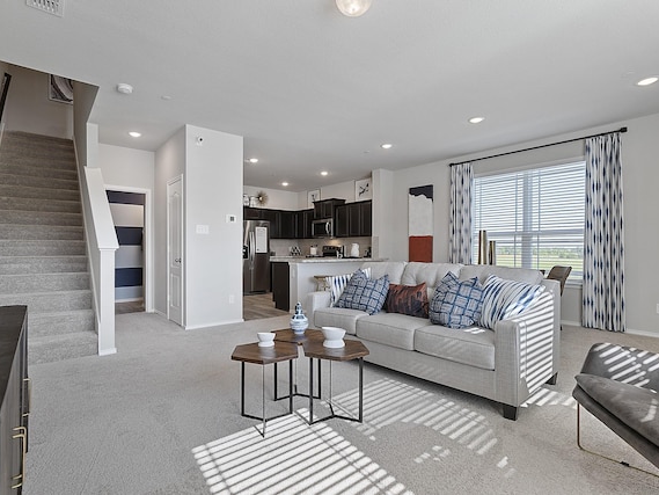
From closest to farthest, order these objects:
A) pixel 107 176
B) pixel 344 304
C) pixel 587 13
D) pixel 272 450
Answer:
pixel 272 450, pixel 587 13, pixel 344 304, pixel 107 176

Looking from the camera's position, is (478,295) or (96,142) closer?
(478,295)

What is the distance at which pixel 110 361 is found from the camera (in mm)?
3364

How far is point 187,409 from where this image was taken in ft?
7.82

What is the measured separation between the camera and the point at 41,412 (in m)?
2.31

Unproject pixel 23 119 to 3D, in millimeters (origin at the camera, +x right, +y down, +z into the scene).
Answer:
(-5589, -2327, 6318)

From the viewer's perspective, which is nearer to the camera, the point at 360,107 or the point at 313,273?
the point at 360,107

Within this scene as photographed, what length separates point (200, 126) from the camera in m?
4.72

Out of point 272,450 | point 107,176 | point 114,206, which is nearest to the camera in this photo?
point 272,450

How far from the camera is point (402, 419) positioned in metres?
2.31

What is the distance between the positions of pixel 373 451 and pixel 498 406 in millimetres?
1100

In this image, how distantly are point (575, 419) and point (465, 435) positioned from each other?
80 centimetres

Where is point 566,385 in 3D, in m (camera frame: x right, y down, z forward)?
(1.88, 1.09, 2.94)

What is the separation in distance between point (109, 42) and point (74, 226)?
3069 mm

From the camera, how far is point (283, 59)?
3.04 m

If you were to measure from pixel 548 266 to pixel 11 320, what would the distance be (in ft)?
19.9

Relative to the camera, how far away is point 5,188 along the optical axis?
466 centimetres

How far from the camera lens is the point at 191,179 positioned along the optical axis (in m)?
4.70

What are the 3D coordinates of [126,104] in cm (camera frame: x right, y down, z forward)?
(-229, -161, 395)

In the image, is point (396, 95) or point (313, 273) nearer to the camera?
point (396, 95)

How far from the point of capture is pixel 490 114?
440 cm

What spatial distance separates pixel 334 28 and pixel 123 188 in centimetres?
454

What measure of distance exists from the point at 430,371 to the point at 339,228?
19.1 ft
